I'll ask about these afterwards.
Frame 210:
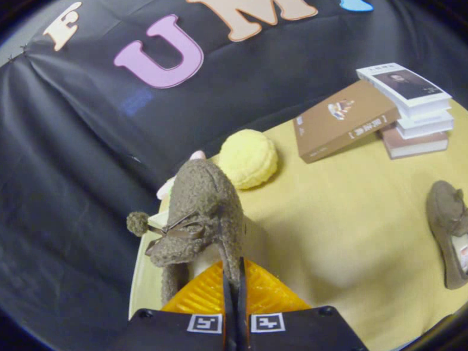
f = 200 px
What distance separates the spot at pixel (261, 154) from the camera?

Maybe 17.4 inches.

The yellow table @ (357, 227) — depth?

That's 11.8 inches.

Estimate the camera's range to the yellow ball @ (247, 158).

17.6 inches from the camera.

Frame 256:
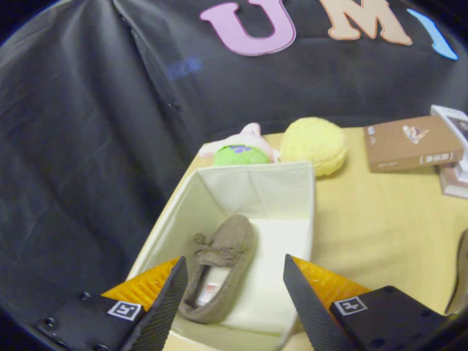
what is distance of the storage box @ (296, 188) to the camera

The storage box @ (296, 188) sits about 11.1 inches away.

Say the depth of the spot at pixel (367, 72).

That's 18.1 inches.

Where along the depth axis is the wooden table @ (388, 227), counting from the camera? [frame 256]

I'd say 11.0 inches.

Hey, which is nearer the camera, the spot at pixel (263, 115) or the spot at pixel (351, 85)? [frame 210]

It's the spot at pixel (351, 85).

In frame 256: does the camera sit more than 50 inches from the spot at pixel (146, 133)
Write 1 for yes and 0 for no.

0

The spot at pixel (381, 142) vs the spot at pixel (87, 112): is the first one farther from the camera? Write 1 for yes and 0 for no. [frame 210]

0

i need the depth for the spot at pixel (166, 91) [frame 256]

The spot at pixel (166, 91) sits about 27.6 inches away.

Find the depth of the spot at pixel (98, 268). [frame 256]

Close to 22.0 inches.

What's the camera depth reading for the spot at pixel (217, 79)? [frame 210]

It's roughly 24.5 inches from the lens.

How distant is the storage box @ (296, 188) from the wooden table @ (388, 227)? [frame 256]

Around 8.8 inches.

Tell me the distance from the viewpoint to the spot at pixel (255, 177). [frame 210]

Its depth is about 17.9 inches.

